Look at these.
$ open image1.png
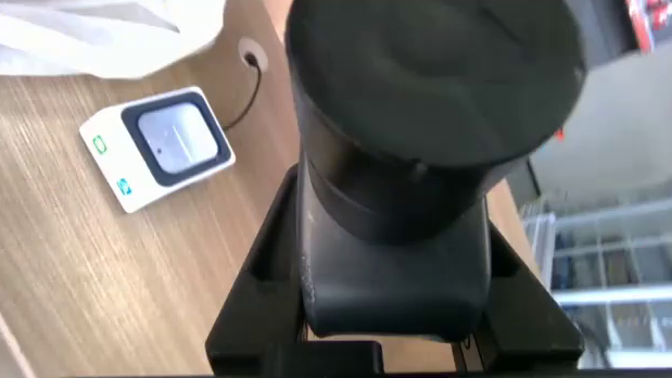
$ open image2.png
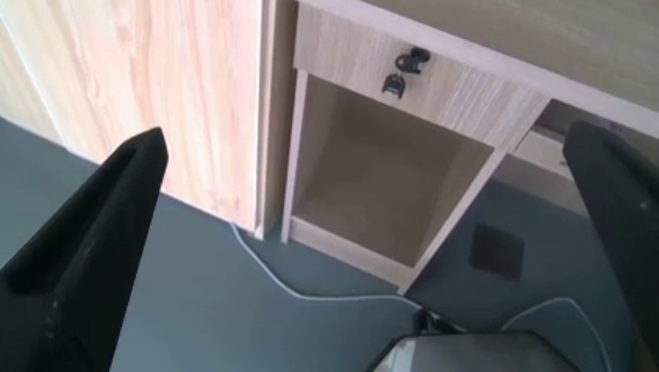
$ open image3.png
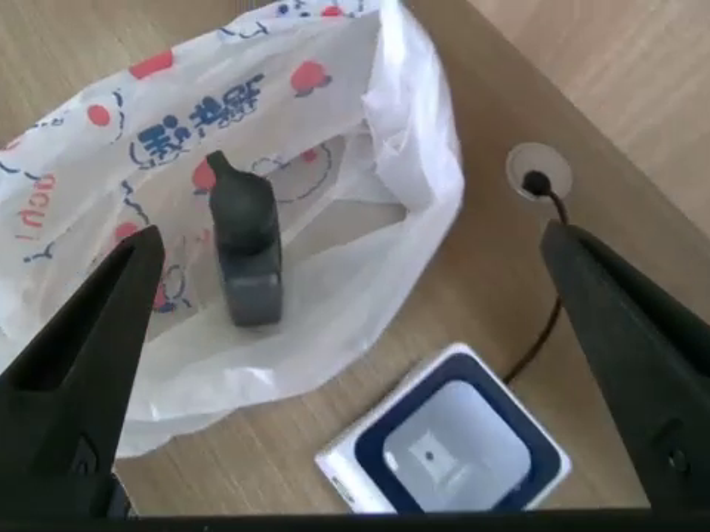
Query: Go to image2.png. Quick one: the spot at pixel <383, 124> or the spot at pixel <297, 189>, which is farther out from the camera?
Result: spot at pixel <383, 124>
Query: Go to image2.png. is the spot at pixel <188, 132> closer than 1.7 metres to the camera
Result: yes
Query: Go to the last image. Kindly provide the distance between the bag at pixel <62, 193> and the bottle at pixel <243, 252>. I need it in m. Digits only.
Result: 0.123
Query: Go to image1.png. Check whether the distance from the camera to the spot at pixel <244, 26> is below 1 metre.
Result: yes
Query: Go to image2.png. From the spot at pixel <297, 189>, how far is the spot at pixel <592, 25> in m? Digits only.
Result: 0.642
